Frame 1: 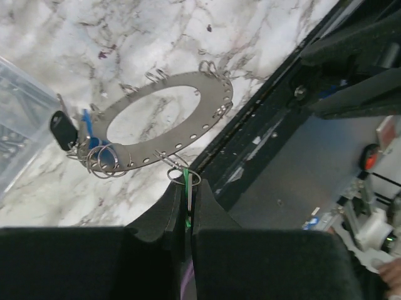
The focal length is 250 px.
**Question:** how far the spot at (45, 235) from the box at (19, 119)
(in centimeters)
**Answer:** around 28.7 cm

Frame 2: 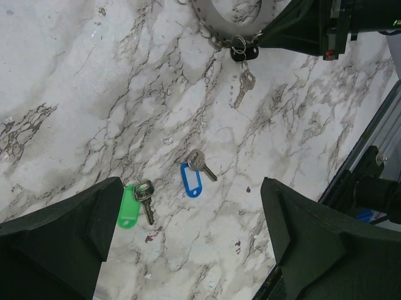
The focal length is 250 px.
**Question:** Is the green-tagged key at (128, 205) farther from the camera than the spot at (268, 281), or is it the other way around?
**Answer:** the spot at (268, 281)

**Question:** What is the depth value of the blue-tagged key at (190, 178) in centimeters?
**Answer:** around 30.2 cm

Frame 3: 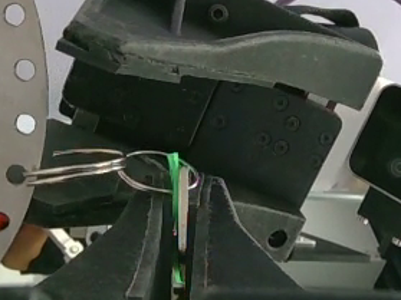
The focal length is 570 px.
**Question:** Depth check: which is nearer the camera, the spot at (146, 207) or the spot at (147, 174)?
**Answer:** the spot at (146, 207)

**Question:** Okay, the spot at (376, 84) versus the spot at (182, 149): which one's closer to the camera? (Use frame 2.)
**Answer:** the spot at (182, 149)

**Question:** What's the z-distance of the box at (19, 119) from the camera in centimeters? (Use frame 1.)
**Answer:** around 25.8 cm

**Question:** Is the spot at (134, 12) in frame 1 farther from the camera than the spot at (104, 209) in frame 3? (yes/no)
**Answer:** yes

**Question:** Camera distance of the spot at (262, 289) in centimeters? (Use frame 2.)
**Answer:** around 38.9 cm

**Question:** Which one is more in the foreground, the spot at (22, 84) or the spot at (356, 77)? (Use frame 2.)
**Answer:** the spot at (22, 84)

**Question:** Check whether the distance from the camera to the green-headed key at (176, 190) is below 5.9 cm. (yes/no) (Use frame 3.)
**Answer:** no

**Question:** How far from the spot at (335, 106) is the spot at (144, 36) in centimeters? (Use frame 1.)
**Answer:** around 24.6 cm

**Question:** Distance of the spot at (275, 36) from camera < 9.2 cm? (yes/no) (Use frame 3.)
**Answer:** no

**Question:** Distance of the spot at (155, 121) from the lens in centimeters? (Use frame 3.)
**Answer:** around 20.5 cm

